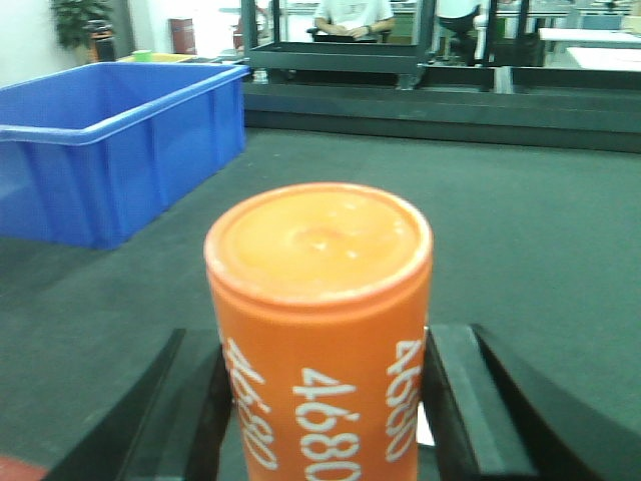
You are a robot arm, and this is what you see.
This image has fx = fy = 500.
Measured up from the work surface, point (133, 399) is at 0.280 m.
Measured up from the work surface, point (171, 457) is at 0.282 m.
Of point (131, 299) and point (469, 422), point (469, 422) is higher.
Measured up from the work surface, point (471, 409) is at 0.280 m.
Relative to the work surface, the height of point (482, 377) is 0.278 m.
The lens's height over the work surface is 0.348 m.
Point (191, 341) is 0.278 m above the work surface.
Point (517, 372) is 0.281 m above the work surface.
